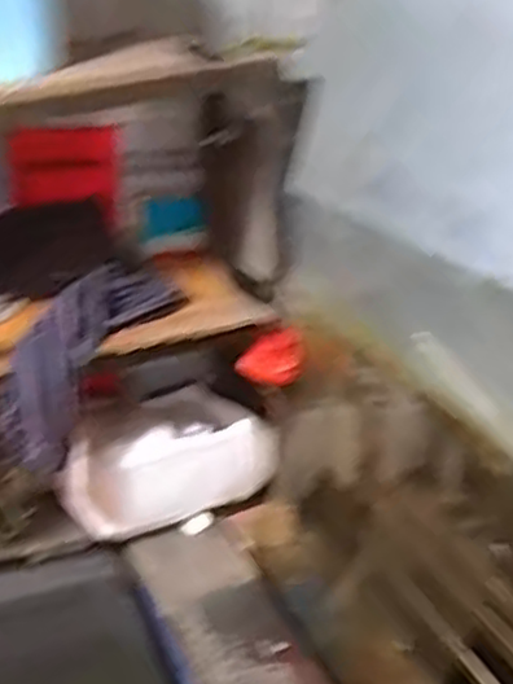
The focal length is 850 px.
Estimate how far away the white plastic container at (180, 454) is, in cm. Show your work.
Endpoints: (57, 494), (274, 428)
Actual size: about 29.9 cm
Size in the image = sqrt((274 - 57)^2 + (494 - 428)^2) = 227 px
Depth = focal length * actual size / size in the image = 850 * 29.9 / 227 = 112.0 cm
